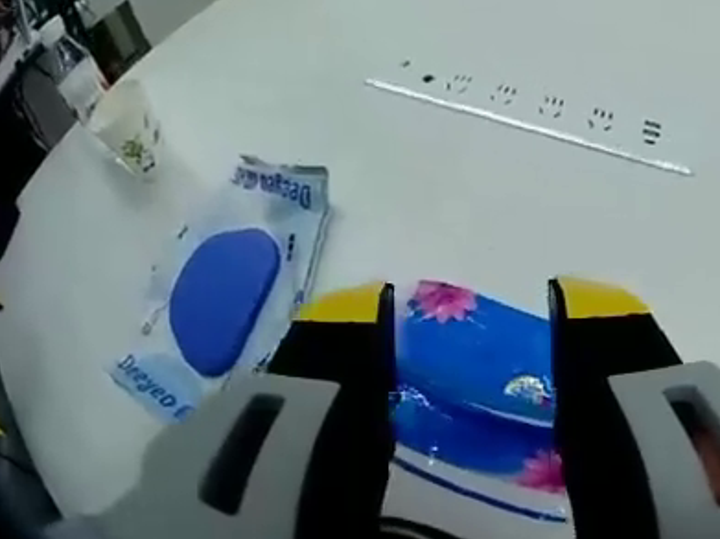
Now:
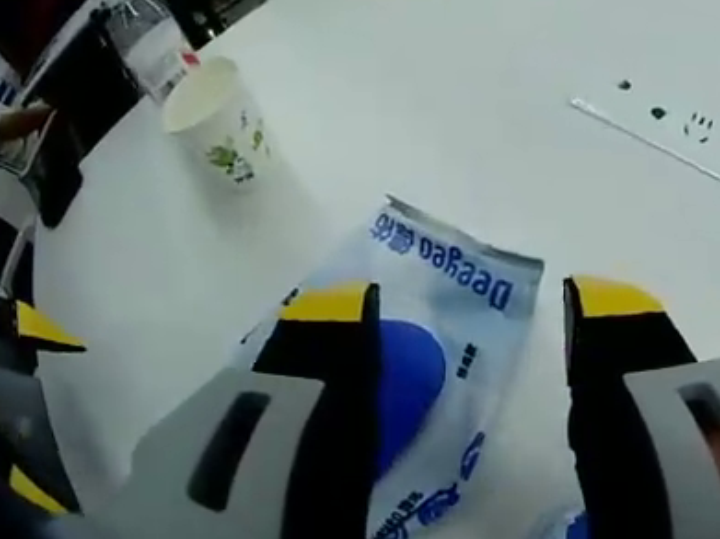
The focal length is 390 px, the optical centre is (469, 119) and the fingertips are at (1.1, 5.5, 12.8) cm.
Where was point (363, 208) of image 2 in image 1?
[228, 169]
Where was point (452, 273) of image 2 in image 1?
[278, 191]
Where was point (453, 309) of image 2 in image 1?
[281, 215]
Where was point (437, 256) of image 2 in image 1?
[270, 184]
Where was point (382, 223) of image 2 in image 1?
[238, 174]
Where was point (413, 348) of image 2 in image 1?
[258, 247]
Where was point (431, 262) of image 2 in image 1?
[268, 189]
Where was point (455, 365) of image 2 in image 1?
[285, 253]
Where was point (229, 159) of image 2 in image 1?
[137, 151]
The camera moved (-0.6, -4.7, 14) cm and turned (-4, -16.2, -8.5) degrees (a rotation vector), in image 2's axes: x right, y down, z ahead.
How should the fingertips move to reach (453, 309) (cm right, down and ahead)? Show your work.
Same point in image 1: (281, 215)
Lens distortion: too large to triangulate
Depth by eye ≈ 16.6 cm
Right of the camera ≈ -0.7 cm
Down from the camera ≈ 8.9 cm
From the fingertips = (right, down, depth) − fingertips = (-0.7, 8.9, 16.6) − (1.1, 5.5, 12.8) = (-1.8, 3.4, 3.8) cm
Between the fingers? no
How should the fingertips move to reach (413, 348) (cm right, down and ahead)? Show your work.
Same point in image 1: (258, 247)
Lens distortion: too large to triangulate
Depth by eye ≈ 15.6 cm
Right of the camera ≈ -2.6 cm
Down from the camera ≈ 10.6 cm
From the fingertips = (right, down, depth) − fingertips = (-2.6, 10.6, 15.6) − (1.1, 5.5, 12.8) = (-3.7, 5.1, 2.8) cm
Between the fingers? no
